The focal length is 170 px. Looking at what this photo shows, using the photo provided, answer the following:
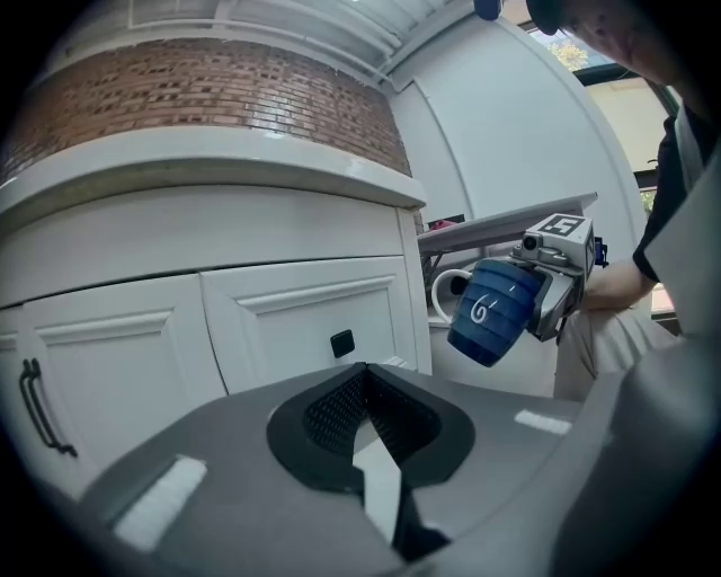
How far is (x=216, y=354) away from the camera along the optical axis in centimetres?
12.7

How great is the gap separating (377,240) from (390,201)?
0.074 m

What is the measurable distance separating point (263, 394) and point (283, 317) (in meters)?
0.117

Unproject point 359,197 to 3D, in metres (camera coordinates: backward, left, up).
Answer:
(-0.242, 0.003, 0.138)

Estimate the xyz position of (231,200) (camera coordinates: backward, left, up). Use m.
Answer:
(-0.143, 0.138, 0.093)

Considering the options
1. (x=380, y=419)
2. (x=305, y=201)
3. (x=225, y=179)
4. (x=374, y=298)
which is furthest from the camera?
(x=374, y=298)

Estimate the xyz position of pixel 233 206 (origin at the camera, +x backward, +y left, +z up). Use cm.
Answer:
(-14.5, 13.5, 8.6)

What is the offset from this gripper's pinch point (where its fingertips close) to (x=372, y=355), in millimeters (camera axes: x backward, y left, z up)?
(-139, -8, -50)

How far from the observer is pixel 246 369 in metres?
0.143

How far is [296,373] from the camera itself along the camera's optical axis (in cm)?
17.8

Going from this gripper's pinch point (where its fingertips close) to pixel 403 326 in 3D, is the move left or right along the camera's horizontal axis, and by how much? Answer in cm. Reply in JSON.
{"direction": "right", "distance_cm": 6.7}

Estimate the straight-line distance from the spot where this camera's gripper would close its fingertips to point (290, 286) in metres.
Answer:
0.123

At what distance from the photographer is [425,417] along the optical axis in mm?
60

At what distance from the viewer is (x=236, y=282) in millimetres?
144

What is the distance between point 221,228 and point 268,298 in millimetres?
88

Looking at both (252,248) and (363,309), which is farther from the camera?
(363,309)

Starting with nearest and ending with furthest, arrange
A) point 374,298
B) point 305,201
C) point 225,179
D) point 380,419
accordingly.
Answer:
1. point 380,419
2. point 225,179
3. point 305,201
4. point 374,298

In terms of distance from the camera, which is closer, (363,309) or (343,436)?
(343,436)

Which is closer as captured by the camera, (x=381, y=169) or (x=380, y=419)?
(x=380, y=419)

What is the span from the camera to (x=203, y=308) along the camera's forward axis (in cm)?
12.4

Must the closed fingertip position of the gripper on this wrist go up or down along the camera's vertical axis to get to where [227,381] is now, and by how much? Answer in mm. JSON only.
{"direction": "down", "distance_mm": 39}

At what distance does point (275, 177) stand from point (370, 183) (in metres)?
0.122

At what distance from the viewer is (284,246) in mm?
179

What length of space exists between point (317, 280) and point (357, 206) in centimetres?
13.3

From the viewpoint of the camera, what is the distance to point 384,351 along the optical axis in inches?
10.43

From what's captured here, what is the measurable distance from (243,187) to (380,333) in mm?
266

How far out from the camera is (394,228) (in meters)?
0.292
